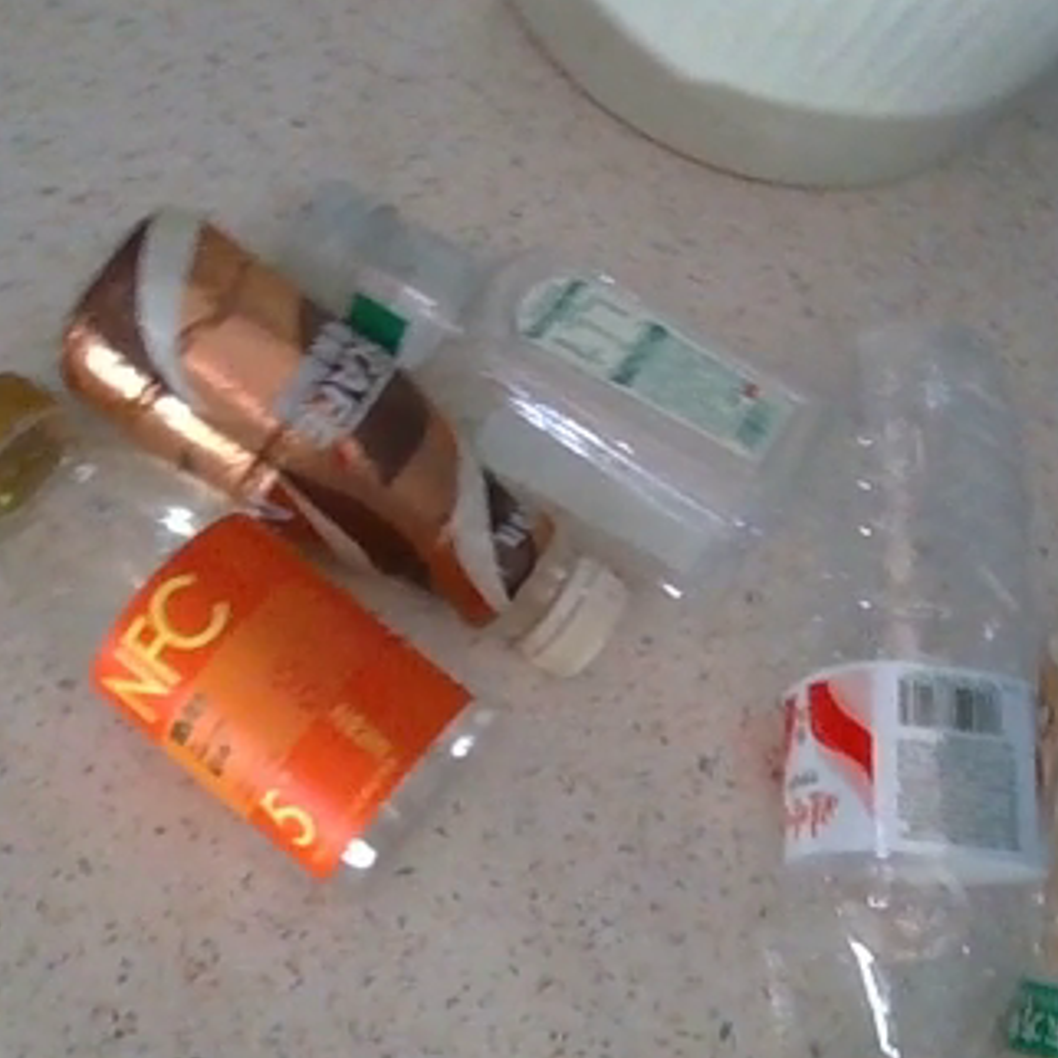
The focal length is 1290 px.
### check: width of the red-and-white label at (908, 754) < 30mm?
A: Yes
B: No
B

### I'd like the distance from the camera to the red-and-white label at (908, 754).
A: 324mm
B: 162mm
A

